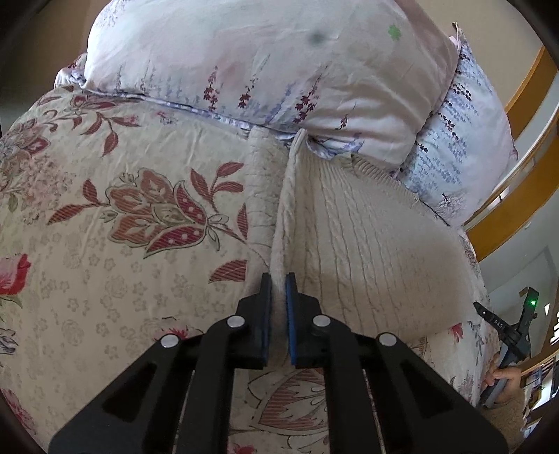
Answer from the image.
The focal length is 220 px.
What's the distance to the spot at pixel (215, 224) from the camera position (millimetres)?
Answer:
146
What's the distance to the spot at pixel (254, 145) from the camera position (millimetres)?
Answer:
186
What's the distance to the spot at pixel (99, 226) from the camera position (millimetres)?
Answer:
100
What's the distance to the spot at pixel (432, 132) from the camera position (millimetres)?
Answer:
299
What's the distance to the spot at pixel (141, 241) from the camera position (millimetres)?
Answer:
111
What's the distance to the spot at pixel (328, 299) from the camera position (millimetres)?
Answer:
135
